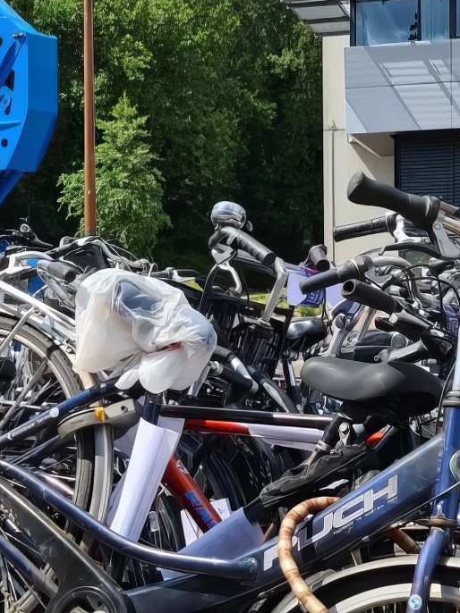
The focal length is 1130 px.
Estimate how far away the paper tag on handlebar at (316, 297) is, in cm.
423.8
